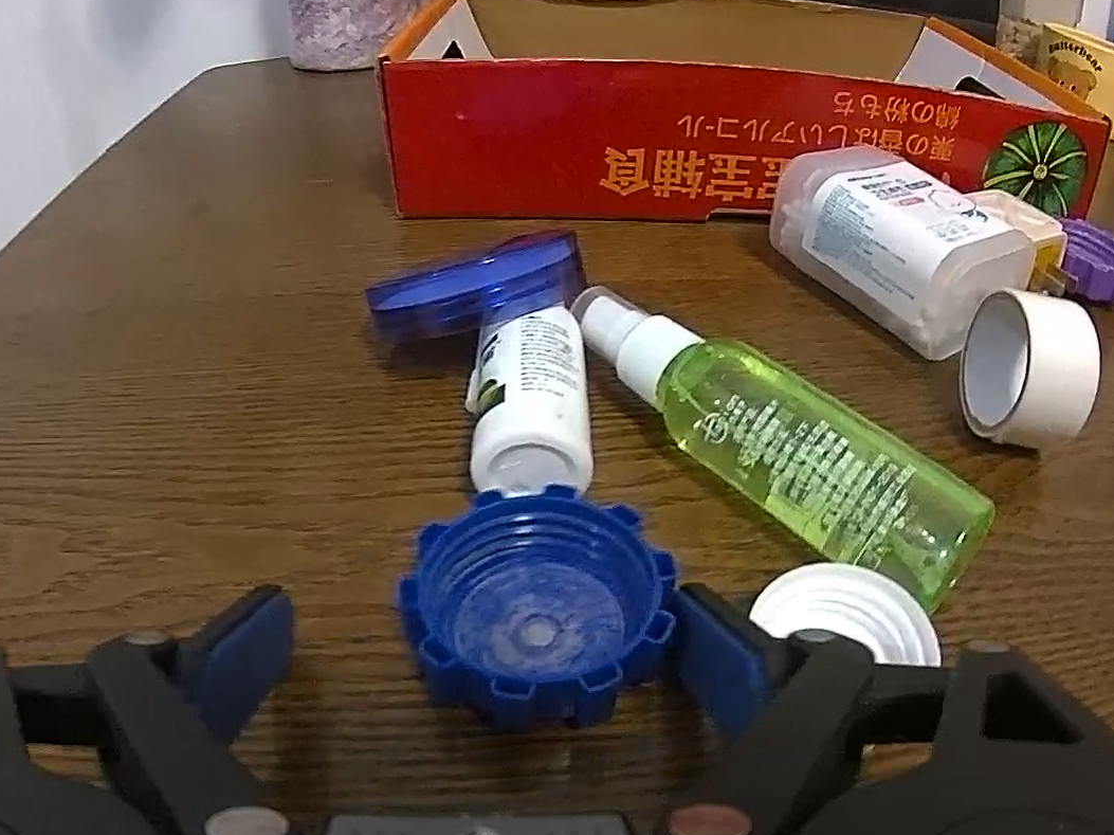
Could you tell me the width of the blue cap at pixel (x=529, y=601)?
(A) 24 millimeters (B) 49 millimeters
B
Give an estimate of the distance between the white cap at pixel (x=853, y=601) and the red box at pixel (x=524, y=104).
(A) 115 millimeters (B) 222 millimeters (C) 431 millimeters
B
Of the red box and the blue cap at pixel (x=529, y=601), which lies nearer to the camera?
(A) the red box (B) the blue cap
B
